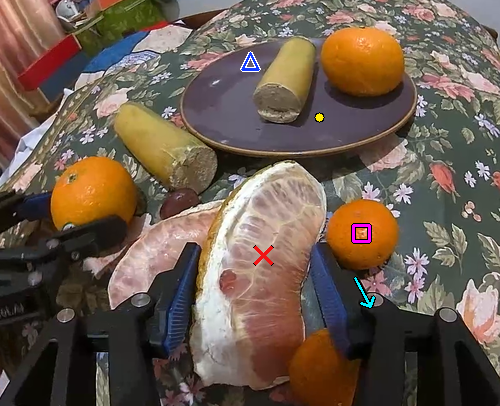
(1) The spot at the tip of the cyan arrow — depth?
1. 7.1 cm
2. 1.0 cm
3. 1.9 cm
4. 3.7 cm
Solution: 1
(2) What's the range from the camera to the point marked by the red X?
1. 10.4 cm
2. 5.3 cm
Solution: 1
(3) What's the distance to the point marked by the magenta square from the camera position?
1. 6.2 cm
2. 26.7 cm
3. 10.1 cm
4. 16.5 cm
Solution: 3
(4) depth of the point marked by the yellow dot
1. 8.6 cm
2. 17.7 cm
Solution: 2
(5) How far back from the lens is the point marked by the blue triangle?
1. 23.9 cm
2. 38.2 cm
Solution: 1
